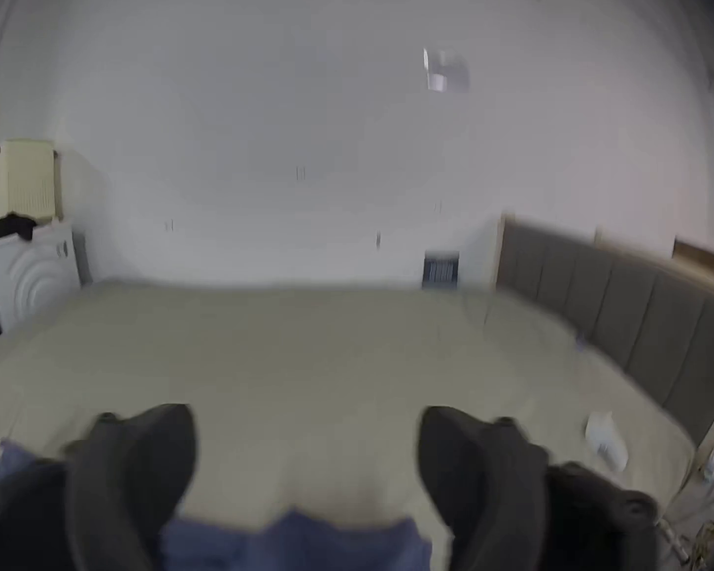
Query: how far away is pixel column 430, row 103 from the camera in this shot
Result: 1075 millimeters
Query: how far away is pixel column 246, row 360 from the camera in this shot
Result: 630 millimeters
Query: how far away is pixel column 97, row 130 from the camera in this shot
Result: 877 millimeters
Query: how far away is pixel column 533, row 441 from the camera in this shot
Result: 418 millimeters
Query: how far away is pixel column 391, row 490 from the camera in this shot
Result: 343 millimeters
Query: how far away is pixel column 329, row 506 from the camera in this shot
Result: 310 millimeters
